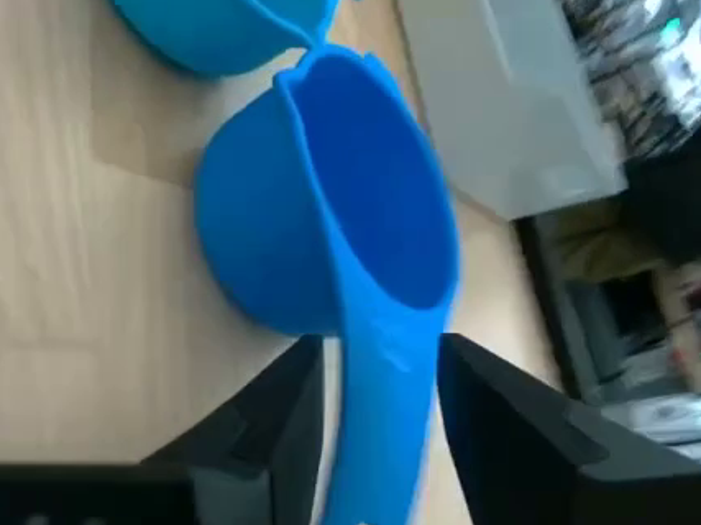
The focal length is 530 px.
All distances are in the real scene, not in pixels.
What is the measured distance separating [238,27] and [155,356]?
7.9 centimetres

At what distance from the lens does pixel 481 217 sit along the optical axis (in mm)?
329

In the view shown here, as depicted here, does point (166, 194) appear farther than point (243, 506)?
Yes

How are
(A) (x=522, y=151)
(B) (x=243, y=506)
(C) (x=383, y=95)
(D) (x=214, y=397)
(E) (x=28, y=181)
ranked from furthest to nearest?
(A) (x=522, y=151) → (C) (x=383, y=95) → (D) (x=214, y=397) → (E) (x=28, y=181) → (B) (x=243, y=506)

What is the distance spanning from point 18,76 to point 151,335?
5.6cm

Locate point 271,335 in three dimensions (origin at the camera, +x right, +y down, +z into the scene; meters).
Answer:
(-0.021, 0.019, 0.136)

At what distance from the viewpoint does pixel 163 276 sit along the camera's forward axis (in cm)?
11.4

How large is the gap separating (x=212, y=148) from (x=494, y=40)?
0.228 meters

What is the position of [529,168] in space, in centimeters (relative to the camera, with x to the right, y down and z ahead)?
(10.6, -5.6, 32.1)

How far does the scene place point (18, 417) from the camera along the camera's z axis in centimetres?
8.2

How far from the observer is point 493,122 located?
0.292 m

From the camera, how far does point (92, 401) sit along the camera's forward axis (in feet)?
0.305

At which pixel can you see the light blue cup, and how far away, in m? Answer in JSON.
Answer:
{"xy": [210, 5], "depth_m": 0.120}

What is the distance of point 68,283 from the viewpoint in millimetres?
95

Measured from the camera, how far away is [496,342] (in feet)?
0.914

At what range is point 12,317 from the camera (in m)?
0.085

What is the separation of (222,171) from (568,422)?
90 mm

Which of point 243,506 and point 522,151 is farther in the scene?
point 522,151
